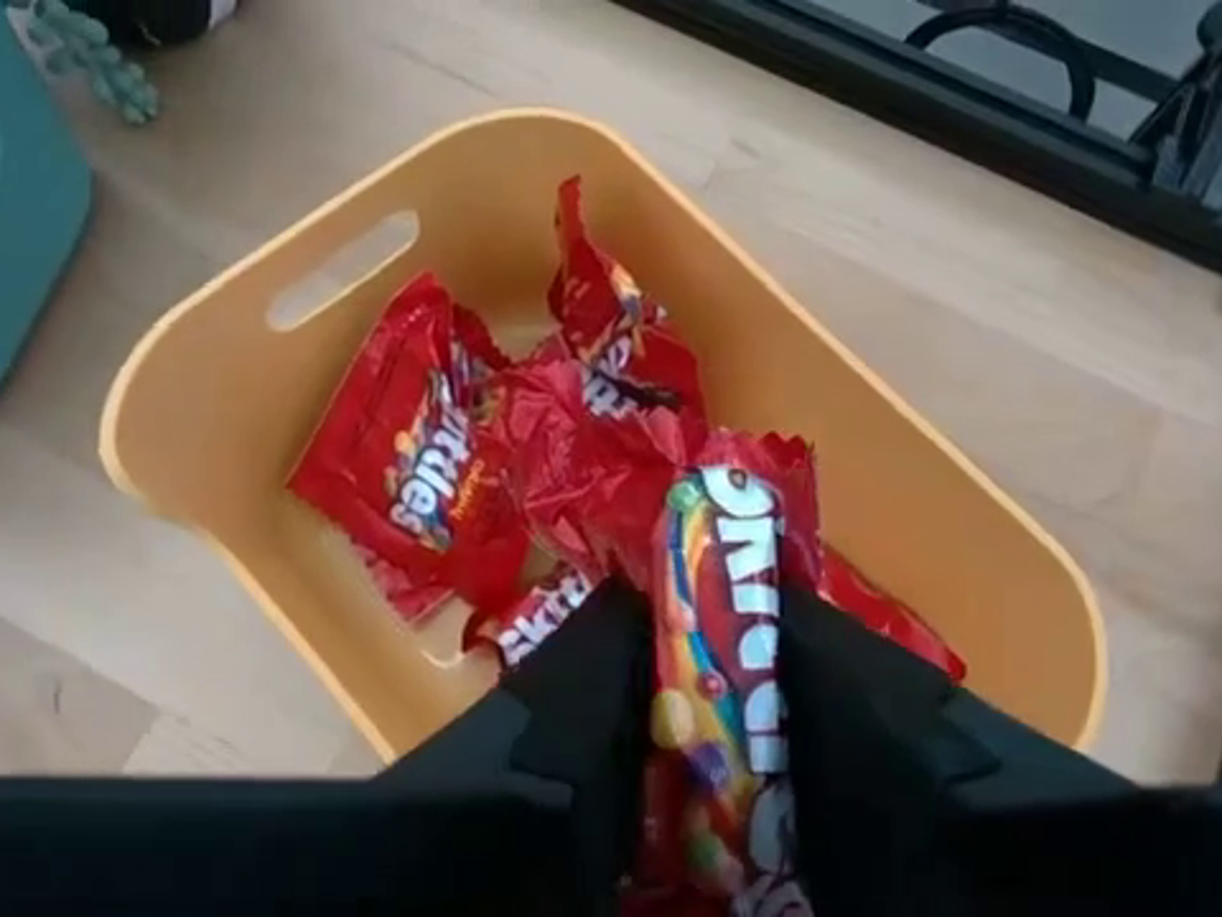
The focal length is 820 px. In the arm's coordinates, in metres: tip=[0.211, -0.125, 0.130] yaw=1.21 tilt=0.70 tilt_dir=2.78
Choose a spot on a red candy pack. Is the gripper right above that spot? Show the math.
Red candy pack: at (716, 599)
Where the gripper would land: (708, 602)
Error right in the picture ≈ -0.001 m
Error up in the picture ≈ -0.004 m
Picture right, in the arm's axes = (cos(yaw), sin(yaw)) = (cos(1.21), sin(1.21)) = (0.353, 0.936)
Picture up, in the arm's axes = (-sin(yaw), cos(yaw)) = (-0.936, 0.353)
Move = error right × picture right + error up × picture up = -0.001 × (0.353, 0.936) + (-0.004) × (-0.936, 0.353) = (0.003, -0.002) m
Target = tip + move = (0.211, -0.125) + (0.003, -0.002) = (0.214, -0.127) m
Distance to move = √(0.003² + (-0.002)²) = 0.004 m
Lined up (within 0.02 m)? 0.004 < 0.02, so yes
